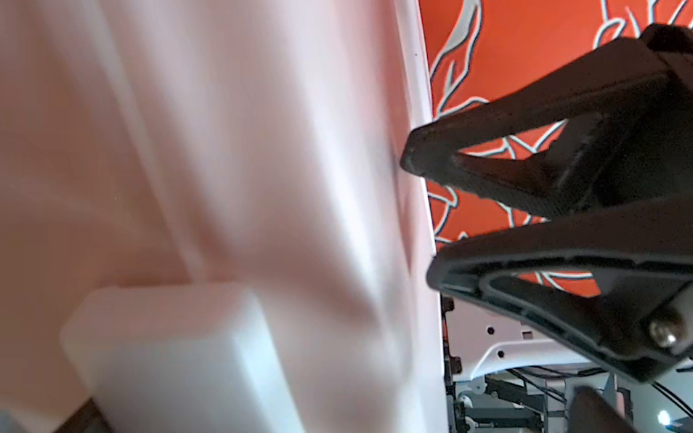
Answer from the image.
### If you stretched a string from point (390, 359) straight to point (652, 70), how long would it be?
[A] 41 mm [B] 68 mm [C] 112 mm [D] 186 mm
C

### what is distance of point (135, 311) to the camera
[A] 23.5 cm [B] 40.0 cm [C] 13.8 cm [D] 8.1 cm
D

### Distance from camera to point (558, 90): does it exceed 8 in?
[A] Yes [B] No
B

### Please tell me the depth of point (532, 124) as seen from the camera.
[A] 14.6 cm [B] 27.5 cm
A

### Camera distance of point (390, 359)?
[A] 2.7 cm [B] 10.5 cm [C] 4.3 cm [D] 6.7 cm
B

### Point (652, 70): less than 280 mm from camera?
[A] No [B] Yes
B

